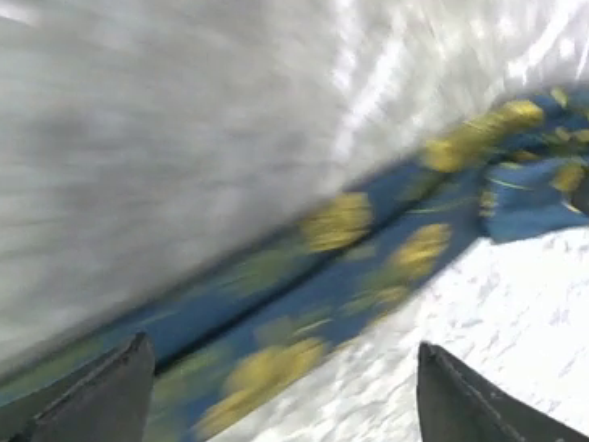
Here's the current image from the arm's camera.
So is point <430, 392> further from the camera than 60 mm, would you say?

yes

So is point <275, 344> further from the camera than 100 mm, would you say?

yes

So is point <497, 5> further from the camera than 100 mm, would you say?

yes

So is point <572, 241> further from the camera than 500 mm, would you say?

no

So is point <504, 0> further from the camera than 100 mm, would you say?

yes

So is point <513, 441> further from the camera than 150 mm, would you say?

no

